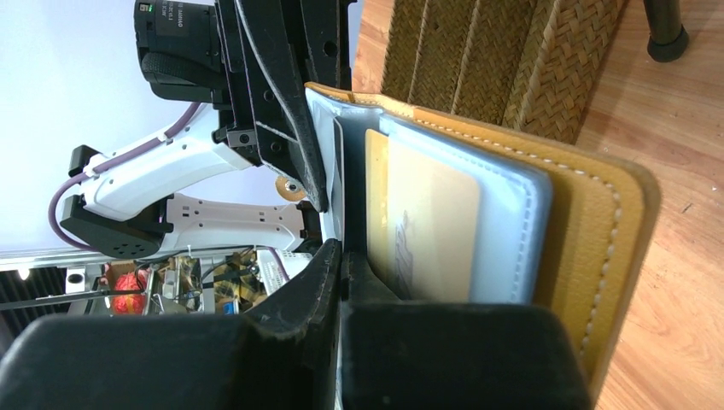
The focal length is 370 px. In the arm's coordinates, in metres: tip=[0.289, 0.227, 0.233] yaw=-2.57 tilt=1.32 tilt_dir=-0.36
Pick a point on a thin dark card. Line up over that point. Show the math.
Thin dark card: at (338, 187)
Where the gripper would land: (665, 230)
Gap right in the image ≈ -0.001 m
Gap up in the image ≈ 0.024 m
Image right, in the arm's axes = (cos(yaw), sin(yaw)) = (cos(-2.57), sin(-2.57)) = (-0.841, -0.541)
Image up, in the arm's axes = (-sin(yaw), cos(yaw)) = (0.541, -0.841)
Move = gap right * image right + gap up * image up = -0.001 * (-0.841, -0.541) + 0.024 * (0.541, -0.841) = (0.014, -0.020) m
New position = tip + move = (0.289, 0.227) + (0.014, -0.020) = (0.303, 0.207) m
Distance to move = sqrt(0.014^2 + (-0.020)^2) = 0.024 m
Already lined up (within 0.02 m)? 0.024 >= 0.02, so no
